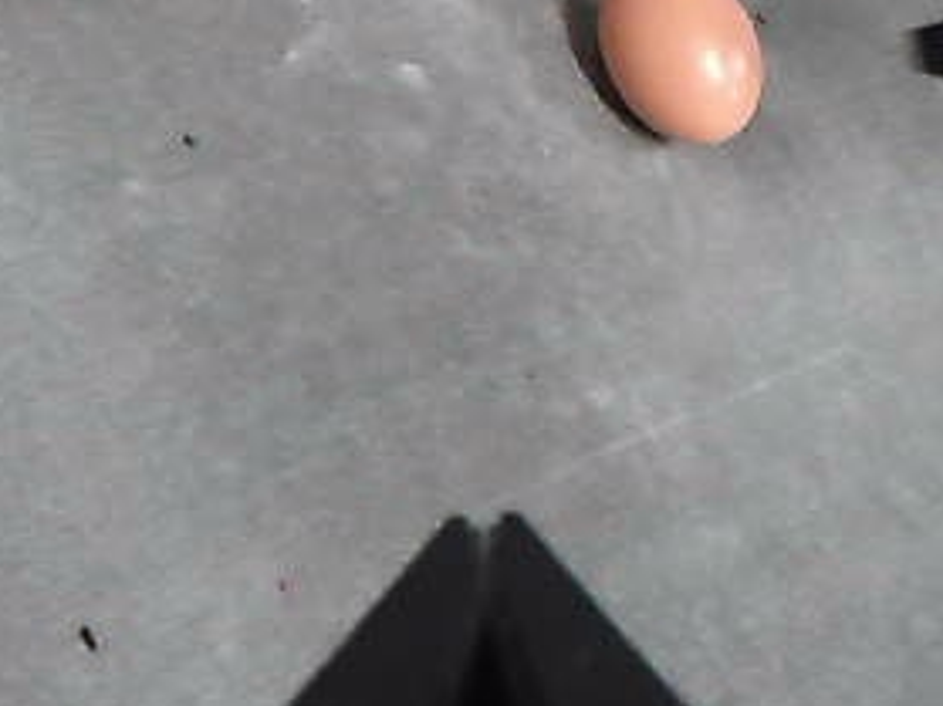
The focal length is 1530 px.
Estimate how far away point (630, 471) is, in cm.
39.0
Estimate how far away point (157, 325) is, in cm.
34.4
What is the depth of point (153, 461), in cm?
32.8
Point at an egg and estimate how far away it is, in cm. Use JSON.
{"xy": [677, 32], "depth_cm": 43.6}
